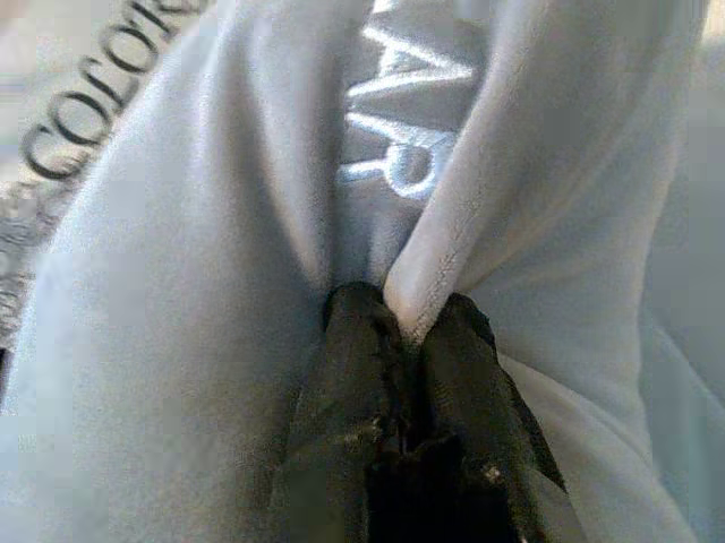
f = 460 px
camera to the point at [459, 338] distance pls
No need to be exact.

Around 7 centimeters.

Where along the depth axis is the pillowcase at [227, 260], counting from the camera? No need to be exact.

About 9 centimeters from the camera.

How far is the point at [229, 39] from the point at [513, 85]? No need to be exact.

~6 centimeters

